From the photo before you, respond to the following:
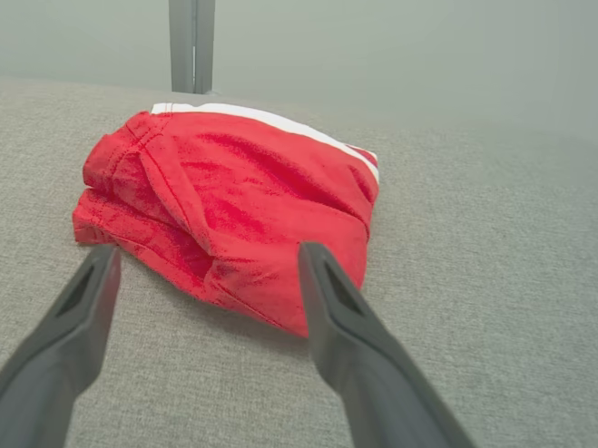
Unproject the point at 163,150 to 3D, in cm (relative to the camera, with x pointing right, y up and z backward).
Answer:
(-6.8, 3.8, -21.9)

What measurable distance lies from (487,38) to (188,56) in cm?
41.4

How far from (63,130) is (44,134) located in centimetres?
1.7

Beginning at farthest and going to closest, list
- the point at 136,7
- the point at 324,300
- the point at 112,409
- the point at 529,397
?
the point at 136,7
the point at 529,397
the point at 112,409
the point at 324,300

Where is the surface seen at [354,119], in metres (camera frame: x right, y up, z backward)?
(0.047, 0.093, -0.421)

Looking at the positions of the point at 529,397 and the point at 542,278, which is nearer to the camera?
the point at 529,397

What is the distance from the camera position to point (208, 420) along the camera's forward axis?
0.18 m

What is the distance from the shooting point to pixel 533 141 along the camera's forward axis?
43.9 cm

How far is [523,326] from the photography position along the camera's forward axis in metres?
0.26

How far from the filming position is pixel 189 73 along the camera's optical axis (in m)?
0.70

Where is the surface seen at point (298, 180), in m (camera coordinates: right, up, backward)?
(-0.001, 0.023, -0.239)

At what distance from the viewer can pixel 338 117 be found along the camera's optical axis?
420mm

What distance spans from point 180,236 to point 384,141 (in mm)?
227

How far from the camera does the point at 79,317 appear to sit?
78 mm

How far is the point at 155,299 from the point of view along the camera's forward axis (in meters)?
0.22

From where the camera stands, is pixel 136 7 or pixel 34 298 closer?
pixel 34 298

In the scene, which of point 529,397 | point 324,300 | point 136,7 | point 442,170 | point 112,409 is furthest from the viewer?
point 136,7

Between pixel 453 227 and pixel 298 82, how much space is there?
461 mm

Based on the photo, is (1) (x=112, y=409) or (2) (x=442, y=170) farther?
(2) (x=442, y=170)

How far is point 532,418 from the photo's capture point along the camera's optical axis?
8.61 inches

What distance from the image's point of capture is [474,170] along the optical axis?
14.91 inches

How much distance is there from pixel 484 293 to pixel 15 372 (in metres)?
0.25

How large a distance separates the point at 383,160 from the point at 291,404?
22.1 cm
